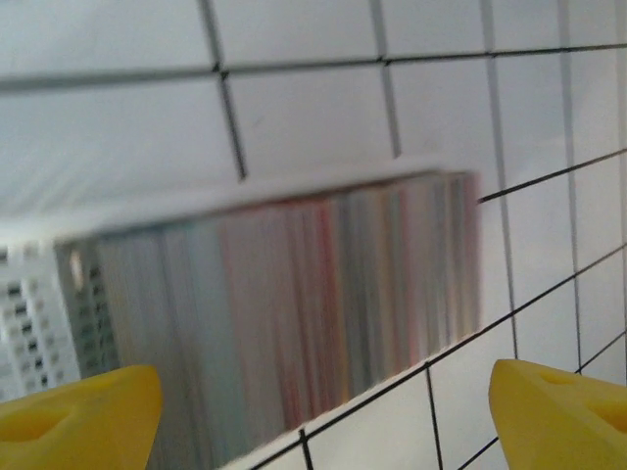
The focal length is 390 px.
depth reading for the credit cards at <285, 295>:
139 millimetres
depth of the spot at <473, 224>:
190 millimetres
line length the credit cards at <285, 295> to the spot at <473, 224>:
106 millimetres
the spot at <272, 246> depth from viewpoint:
135 millimetres
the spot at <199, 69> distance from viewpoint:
171 millimetres
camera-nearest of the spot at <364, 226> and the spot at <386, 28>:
the spot at <364, 226>
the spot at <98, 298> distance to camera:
157 millimetres
